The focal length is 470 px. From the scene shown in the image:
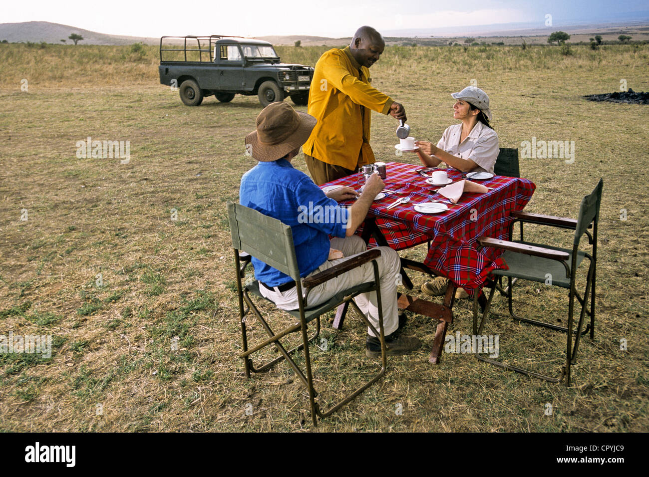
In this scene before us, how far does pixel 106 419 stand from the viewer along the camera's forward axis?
251 cm

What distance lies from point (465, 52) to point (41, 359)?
28577 millimetres

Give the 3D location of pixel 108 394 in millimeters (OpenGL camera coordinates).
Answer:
(-1228, -887, -2697)

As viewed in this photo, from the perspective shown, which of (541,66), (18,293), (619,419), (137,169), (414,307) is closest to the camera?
(619,419)

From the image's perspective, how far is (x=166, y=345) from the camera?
313cm

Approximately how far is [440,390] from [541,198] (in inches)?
147

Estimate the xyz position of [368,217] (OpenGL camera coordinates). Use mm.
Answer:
(259, 126, -2816)

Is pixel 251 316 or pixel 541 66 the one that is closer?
pixel 251 316

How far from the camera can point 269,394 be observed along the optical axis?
2682 mm

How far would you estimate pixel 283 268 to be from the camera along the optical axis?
7.17 feet

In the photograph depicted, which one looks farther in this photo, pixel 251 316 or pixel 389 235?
pixel 251 316

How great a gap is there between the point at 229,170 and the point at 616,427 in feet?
20.1

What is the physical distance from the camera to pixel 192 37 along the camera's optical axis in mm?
13383

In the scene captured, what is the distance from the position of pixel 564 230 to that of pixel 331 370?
3061 millimetres

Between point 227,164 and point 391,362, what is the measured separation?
5511mm

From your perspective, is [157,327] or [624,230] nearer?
[157,327]

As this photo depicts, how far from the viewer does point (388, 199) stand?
288cm

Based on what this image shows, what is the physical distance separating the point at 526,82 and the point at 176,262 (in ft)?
51.5

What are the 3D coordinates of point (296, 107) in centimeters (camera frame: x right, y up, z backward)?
(-75, 356, -1285)

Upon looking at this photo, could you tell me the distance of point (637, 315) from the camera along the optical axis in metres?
3.24

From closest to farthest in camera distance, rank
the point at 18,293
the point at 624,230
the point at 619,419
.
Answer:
the point at 619,419 < the point at 18,293 < the point at 624,230

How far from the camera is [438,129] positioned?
969 centimetres

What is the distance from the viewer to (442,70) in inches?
822
